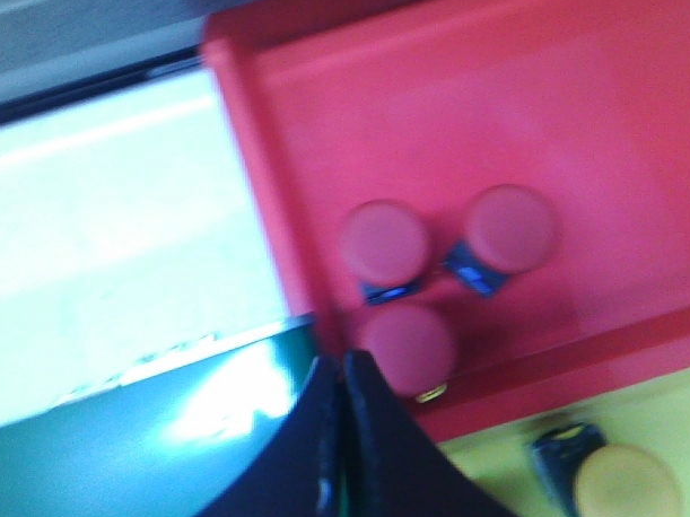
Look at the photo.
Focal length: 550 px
(1) Give me the depth of the point at 320,383. (in inches)
Solution: 3.9
(2) Tell me how far it is between the point at 350,329 and the point at 323,252. (in inches)
Solution: 1.7
(3) What's the 3D distance the point at 569,382 to the point at 405,290 (inches)?
Solution: 3.4
